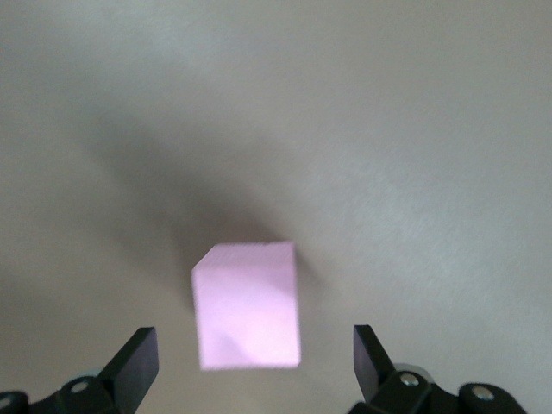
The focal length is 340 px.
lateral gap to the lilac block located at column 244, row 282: 9 mm left.
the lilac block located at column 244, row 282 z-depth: 198 mm.
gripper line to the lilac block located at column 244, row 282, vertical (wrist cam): 12 mm up.
